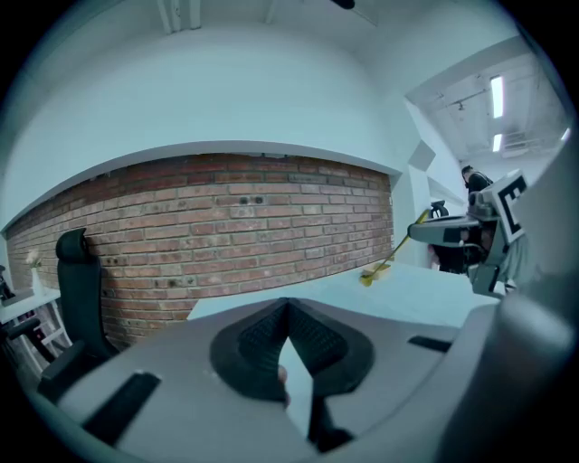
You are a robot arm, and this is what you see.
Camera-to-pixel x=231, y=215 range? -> 23.2 in
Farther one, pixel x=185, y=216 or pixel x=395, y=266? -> pixel x=395, y=266
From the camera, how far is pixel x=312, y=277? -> 28.5 in
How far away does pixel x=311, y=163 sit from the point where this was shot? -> 28.3 in
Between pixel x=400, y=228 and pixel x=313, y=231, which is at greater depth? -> pixel x=400, y=228
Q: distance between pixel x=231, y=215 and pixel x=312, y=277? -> 20.7 in
